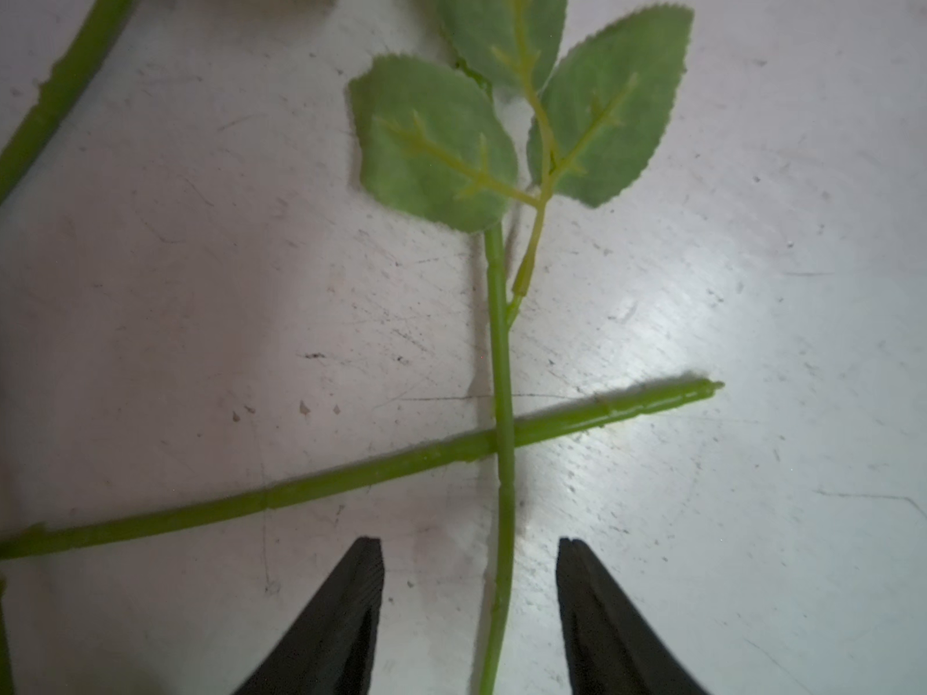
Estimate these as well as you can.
Operator: Along the gripper's forward direction, how far do the fingertips have left to the thin green stem at column 500, row 361? (Unit: cm) Leave out the unit.
Robot: 3.2
Operator: How far do I shift left or right to line up with the thin green stem at column 500, row 361? (Unit: cm) Leave out the unit. Positive means right.
Robot: +0.9
Operator: Checking alignment with the thicker stem at column 269, row 496: does the arm go left or right?
Robot: left
